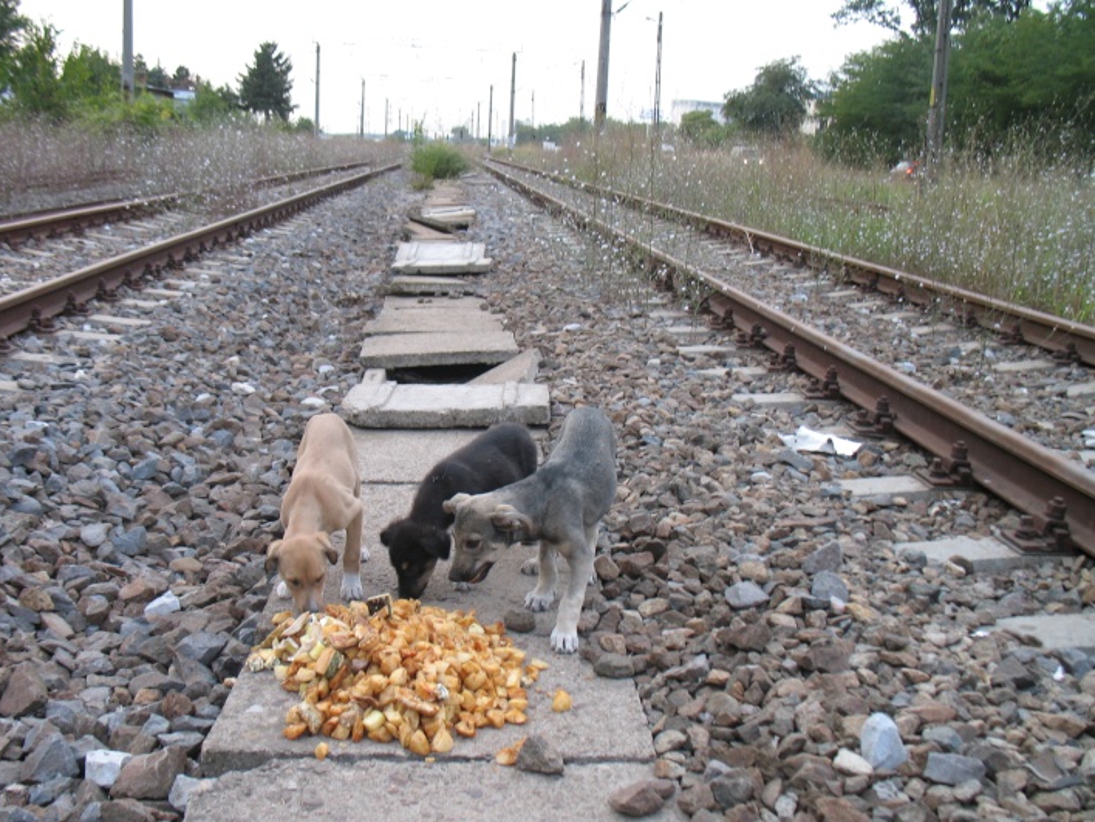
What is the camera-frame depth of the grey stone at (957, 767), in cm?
268.8
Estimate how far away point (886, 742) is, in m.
2.805
